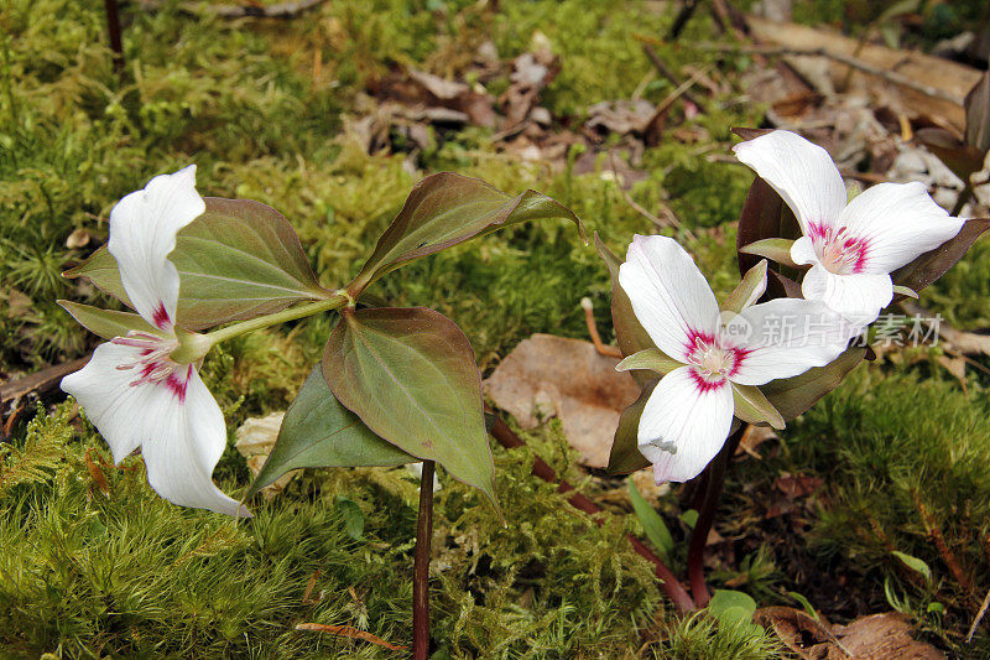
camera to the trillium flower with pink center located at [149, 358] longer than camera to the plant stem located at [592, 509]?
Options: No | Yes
No

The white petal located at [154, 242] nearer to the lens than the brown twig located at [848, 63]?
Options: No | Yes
Yes

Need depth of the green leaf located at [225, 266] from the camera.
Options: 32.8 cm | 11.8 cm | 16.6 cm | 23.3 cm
23.3 cm

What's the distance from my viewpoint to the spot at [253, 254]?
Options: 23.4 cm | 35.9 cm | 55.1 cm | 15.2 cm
23.4 cm

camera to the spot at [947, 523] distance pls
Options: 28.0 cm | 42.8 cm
28.0 cm

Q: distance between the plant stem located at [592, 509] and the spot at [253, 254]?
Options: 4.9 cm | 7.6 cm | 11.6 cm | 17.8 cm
11.6 cm

